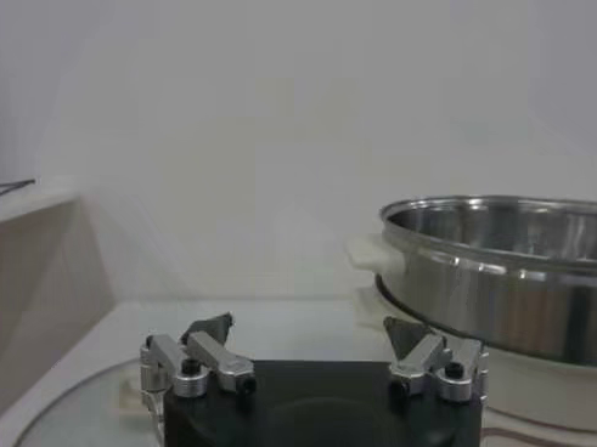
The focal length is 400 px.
Okay, the surface at 123,28 versus the surface at 7,363: which one's closer to the camera? Reply in plain English. -> Comparing the surface at 123,28 with the surface at 7,363, the nearer to the camera is the surface at 123,28.
Measure how far the surface at 586,153 and the surface at 7,363 are from each other. No need to be exact. Reply in plain English. -> As the crow flies, the surface at 586,153 to the surface at 7,363 is 1129 millimeters.
Estimate how far from the lens the surface at 586,153 is. No need to be exact. Reply in plain English. -> The camera's distance to the surface at 586,153 comes out to 656 millimeters.
Of the surface at 237,120 and the surface at 351,357, which one is farther from the camera? Reply in plain English. -> Looking at the surface at 351,357 and the surface at 237,120, the one further back is the surface at 237,120.
Where along the depth axis is the surface at 579,177, counting from the camera? No need to be exact. Reply in plain English. -> The distance between the lens and the surface at 579,177 is 666 millimeters.
depth from camera for the surface at 178,306
No need to be exact. Reply in plain English. -> The depth at the surface at 178,306 is 702 millimeters.
